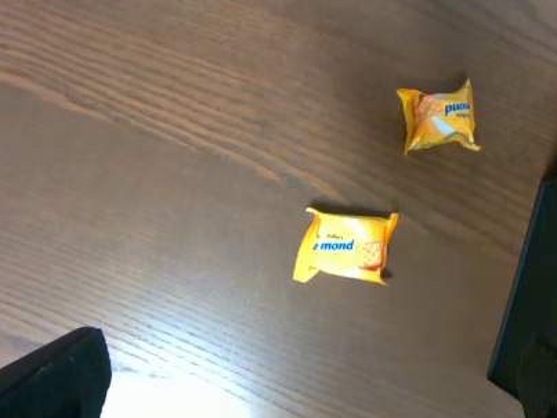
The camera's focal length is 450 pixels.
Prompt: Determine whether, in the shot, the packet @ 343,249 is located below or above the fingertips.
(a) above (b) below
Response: (a)

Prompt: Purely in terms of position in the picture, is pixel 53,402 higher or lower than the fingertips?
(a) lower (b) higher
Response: (a)

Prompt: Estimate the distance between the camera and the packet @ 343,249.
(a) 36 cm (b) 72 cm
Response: (a)

